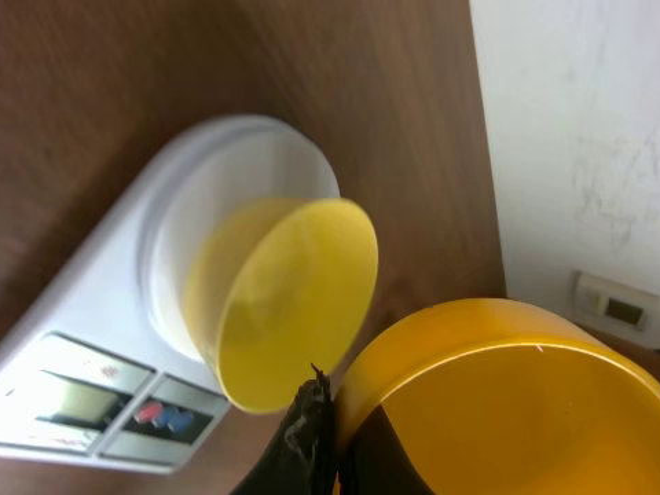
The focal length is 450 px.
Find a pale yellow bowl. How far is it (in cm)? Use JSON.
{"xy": [282, 272], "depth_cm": 27.7}
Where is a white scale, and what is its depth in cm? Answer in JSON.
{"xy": [92, 392], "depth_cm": 22.3}
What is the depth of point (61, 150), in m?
0.20
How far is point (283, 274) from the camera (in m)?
0.28
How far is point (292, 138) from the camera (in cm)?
25.6
